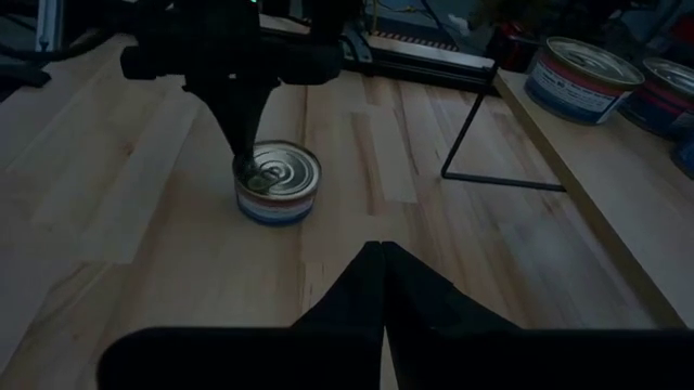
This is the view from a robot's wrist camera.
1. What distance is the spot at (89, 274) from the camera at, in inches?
11 in
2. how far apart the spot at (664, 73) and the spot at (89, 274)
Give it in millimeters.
526 mm
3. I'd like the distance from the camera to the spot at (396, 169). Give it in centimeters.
45 cm
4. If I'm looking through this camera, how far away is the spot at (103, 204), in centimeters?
32 cm
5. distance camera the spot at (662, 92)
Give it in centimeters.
31 cm
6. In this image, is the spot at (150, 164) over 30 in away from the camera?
no
